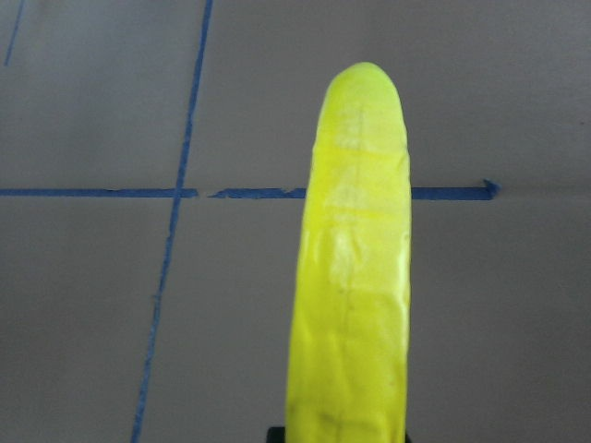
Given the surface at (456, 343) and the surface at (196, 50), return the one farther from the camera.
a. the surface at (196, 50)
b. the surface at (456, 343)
a
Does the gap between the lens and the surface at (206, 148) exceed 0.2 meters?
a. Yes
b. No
a
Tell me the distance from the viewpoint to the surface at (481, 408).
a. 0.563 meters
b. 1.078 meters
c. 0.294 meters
c
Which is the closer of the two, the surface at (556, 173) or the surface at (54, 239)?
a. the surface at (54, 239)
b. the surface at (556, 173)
b
